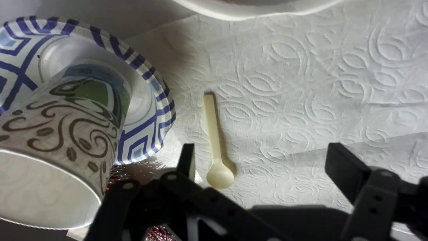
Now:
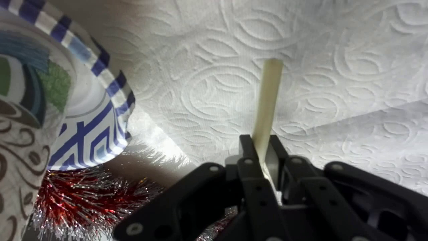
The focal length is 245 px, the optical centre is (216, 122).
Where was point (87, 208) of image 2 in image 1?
hidden
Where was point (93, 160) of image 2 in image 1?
[129, 158]
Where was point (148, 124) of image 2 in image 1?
[170, 138]
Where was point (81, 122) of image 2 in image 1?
[124, 130]
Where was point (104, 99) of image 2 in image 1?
[146, 115]
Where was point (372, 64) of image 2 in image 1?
[329, 113]
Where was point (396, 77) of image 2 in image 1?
[345, 123]
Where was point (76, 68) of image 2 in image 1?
[133, 93]
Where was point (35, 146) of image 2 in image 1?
[116, 139]
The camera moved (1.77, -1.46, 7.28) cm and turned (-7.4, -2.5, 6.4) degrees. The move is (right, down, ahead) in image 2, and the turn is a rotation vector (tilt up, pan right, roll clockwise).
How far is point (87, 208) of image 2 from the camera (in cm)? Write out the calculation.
In image 1: hidden, so can't triangulate
Depth by eye ~ 23.2 cm
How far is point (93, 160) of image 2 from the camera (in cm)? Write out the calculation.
In image 1: (129, 158)
Lens distortion: small
Corrected for the turn = (129, 158) rotated by (7.4, 2.5, -6.4) degrees = (145, 134)
Disparity in x = 145 - 93 = 52 px
Pixels from centre = 145 - 216 = -71 px
Depth = (focal length * move right - pixels from centre * move ahead) / disparity = (245 * 1.77 - (-71) * 7.28) / 52 = (433.65 - (-516.88)) / 52 = 950.53 / 52 = 18.3 cm
